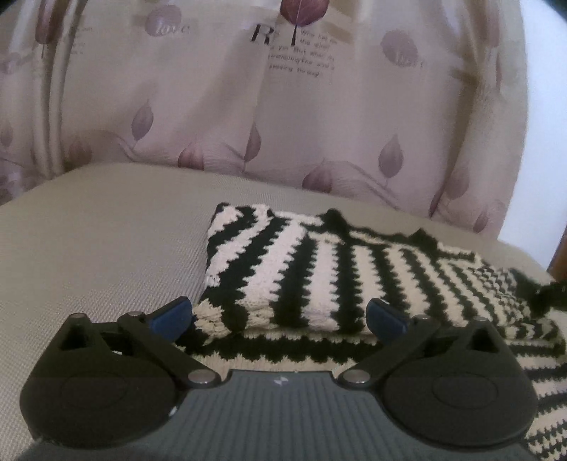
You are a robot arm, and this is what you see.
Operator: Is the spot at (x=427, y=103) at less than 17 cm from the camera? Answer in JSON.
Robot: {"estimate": false}
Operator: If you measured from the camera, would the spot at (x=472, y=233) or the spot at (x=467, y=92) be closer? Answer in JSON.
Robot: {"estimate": "spot at (x=467, y=92)"}
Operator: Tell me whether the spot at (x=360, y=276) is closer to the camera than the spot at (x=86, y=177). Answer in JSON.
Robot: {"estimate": true}
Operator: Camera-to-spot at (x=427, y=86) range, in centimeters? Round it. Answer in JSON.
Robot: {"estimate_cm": 39}
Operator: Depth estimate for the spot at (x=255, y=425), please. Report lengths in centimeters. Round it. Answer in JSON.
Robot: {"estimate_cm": 5}
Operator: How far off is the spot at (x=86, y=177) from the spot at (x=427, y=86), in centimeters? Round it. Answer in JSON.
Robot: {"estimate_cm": 67}
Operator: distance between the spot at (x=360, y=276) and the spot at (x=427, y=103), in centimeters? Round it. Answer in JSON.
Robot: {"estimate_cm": 41}
